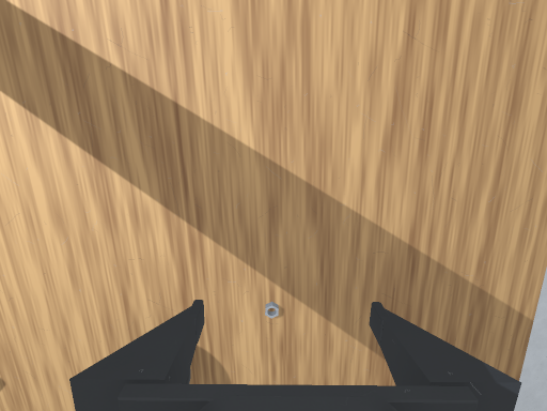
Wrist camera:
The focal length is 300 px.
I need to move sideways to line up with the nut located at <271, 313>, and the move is 0.7 centimetres left.
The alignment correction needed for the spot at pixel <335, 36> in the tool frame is 4.3 centimetres right and 15.6 centimetres up.
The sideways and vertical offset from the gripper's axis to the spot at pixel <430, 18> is 11.5 centimetres right and 16.9 centimetres up.
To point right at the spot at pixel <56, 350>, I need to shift 23.1 centimetres left and 13.6 centimetres down.
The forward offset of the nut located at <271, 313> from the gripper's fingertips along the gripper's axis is 13.2 centimetres.
